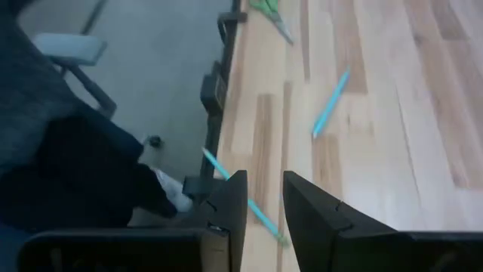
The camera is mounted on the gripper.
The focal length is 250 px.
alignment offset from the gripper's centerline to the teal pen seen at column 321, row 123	Right: 11 cm, then down: 6 cm.
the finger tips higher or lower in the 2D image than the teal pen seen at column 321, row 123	Lower.
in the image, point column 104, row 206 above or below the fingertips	Below.
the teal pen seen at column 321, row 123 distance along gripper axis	26 cm.
